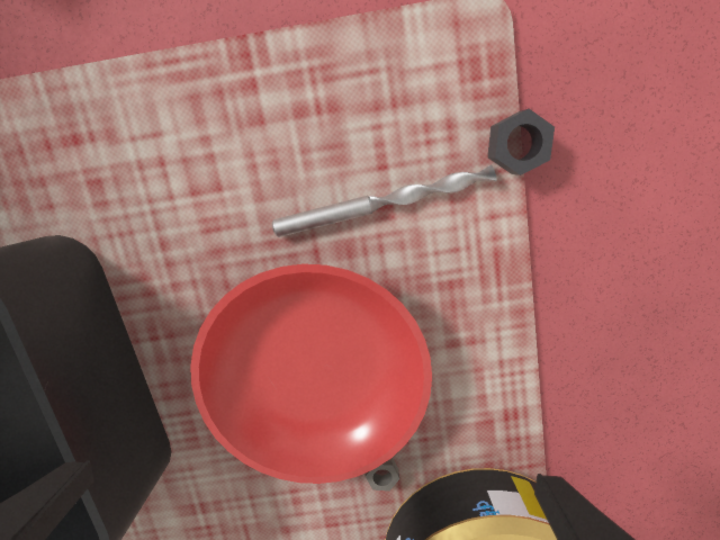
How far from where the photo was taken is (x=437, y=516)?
6.95 inches

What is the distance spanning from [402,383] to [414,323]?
30 millimetres

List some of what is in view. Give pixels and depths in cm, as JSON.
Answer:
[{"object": "bowl", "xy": [311, 374], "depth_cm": 18.3}, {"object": "nut", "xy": [384, 479], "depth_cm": 19.6}]

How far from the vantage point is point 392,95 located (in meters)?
0.161

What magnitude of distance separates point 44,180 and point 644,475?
0.913 ft

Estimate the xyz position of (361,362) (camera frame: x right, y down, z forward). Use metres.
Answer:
(0.001, 0.038, 0.182)

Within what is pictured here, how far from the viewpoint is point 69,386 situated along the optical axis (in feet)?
0.476

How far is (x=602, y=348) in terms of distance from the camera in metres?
0.187

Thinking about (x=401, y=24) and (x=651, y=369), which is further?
(x=651, y=369)

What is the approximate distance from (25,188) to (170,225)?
0.055 m

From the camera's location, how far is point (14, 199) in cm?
17.0

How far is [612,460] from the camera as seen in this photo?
201mm

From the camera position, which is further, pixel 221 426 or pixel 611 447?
pixel 611 447

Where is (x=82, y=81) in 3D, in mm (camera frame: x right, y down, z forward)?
(-98, -67, 160)

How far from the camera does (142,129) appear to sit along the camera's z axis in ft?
0.537

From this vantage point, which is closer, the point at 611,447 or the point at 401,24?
the point at 401,24

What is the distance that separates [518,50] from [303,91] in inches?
3.06

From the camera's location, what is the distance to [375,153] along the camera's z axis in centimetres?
16.6
